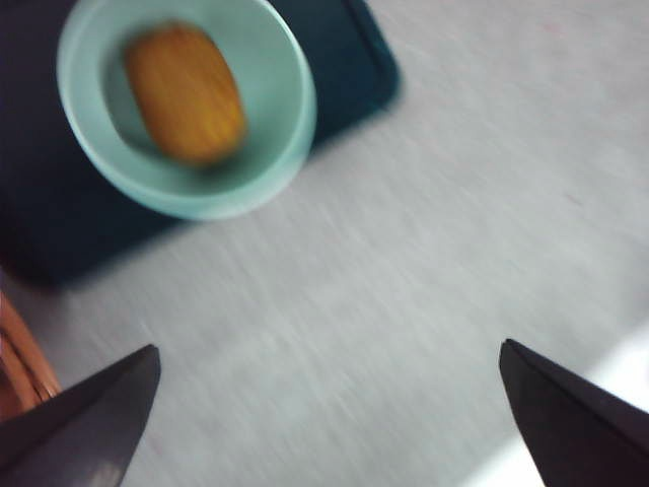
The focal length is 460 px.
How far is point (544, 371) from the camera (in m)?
0.101
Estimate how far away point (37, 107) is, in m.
0.269
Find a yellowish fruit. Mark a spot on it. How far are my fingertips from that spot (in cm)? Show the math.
Where the fingertips would meet: pixel (335, 355), depth ≈ 12.3 cm
Yellowish fruit: pixel (185, 93), depth ≈ 25.0 cm
Ahead = object depth - fingertip depth = 25.0 - 12.3 = 12.7 cm
Right of the fingertips ≈ -8.1 cm
Down from the fingertips ≈ -11.1 cm
Straight-line distance = √(ahead² + right² + down²) = √(12.7² + (-8.1)² + (-11.1)²) = 18.7 cm
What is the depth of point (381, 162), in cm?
32.7
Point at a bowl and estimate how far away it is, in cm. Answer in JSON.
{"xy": [286, 152], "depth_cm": 26.1}
